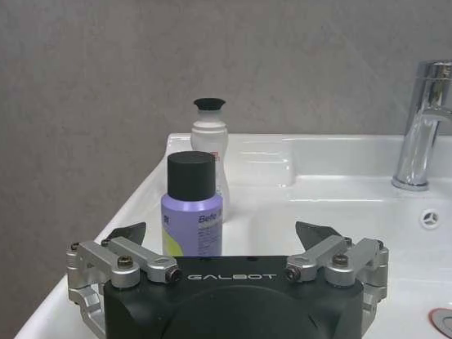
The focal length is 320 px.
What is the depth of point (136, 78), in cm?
56.8
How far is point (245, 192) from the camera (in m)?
0.477
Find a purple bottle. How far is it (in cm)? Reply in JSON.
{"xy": [191, 205], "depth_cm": 21.2}
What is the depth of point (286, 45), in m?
0.528
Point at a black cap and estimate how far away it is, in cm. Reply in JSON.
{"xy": [191, 172], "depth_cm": 21.0}
